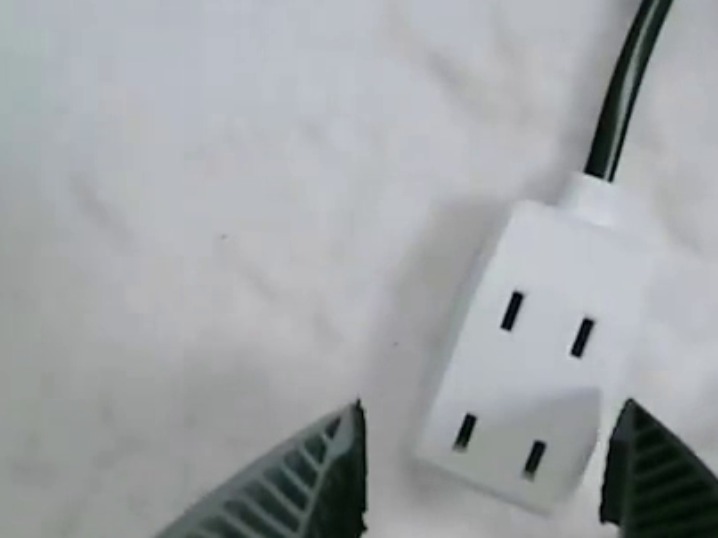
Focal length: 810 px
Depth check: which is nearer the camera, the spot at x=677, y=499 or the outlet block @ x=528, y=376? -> spot at x=677, y=499
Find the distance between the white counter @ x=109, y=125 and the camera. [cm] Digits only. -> 14.4
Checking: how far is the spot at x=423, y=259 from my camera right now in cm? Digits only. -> 13.9
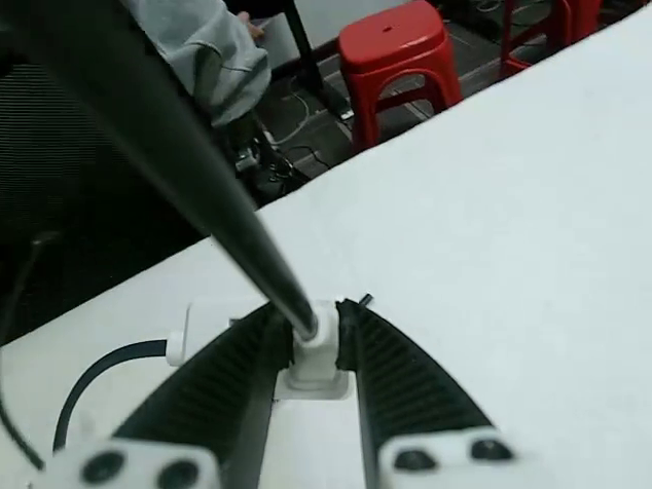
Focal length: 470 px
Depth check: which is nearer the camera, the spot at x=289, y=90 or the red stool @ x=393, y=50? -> red stool @ x=393, y=50
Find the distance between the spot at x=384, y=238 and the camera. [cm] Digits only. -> 33.7
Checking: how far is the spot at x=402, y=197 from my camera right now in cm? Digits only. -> 35.8
